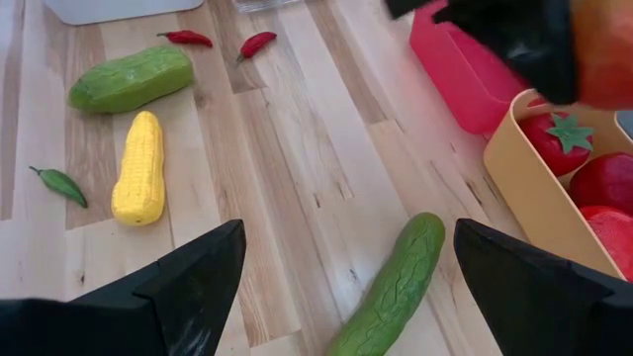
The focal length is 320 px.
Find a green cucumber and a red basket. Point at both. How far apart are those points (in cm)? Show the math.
Green cucumber: pixel (396, 282), depth: about 25.0 cm
Red basket: pixel (465, 69), depth: about 33.0 cm
Offset across the image: about 21.5 cm
Depth offset = 33.0 - 25.0 = 8.0 cm
Distance = sqrt(offset across the image^2 + depth offset^2) = sqrt(21.5^2 + 8.0^2) = 22.9 cm
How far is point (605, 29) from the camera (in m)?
0.13
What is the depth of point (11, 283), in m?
0.26
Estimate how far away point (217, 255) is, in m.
0.08
